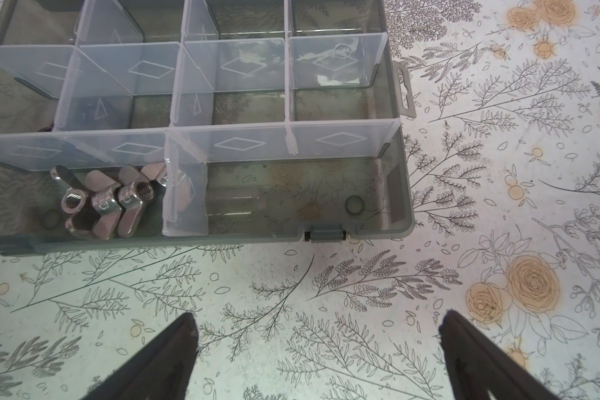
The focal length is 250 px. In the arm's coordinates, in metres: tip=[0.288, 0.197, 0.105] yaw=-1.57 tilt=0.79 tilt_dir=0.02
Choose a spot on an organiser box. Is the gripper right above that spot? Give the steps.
Organiser box: at (403, 184)
Spot straight below the gripper: (320, 301)
Offset right in the picture ≈ 0.054 m
Offset up in the picture ≈ 0.069 m
Picture right, in the arm's axes = (cos(yaw), sin(yaw)) = (cos(-1.57), sin(-1.57)) = (0.001, -1.000)
Picture up, in the arm's axes = (-sin(yaw), cos(yaw)) = (1.000, 0.001)
Move = offset right · picture right + offset up · picture up = 0.054 · (0.001, -1.000) + 0.069 · (1.000, 0.001) = (0.069, -0.054) m
Target = tip + move = (0.288, 0.197) + (0.069, -0.054) = (0.357, 0.143) m
Distance to move = √(0.069² + (-0.054)²) = 0.088 m
Lined up (within 0.02 m)? 0.088 ≥ 0.02, so no
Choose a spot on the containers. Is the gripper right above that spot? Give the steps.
Containers: at (253, 69)
Spot straight below the gripper: (320, 301)
Offset right in the picture ≈ -0.052 m
Offset up in the picture ≈ 0.165 m
Picture right, in the arm's axes = (cos(yaw), sin(yaw)) = (cos(-1.57), sin(-1.57)) = (0.001, -1.000)
Picture up, in the arm's axes = (-sin(yaw), cos(yaw)) = (1.000, 0.001)
Move = offset right · picture right + offset up · picture up = -0.052 · (0.001, -1.000) + 0.165 · (1.000, 0.001) = (0.165, 0.052) m
Target = tip + move = (0.288, 0.197) + (0.165, 0.052) = (0.453, 0.249) m
Distance to move = √(0.165² + 0.052²) = 0.173 m
Lined up (within 0.02 m)? 0.173 ≥ 0.02, so no
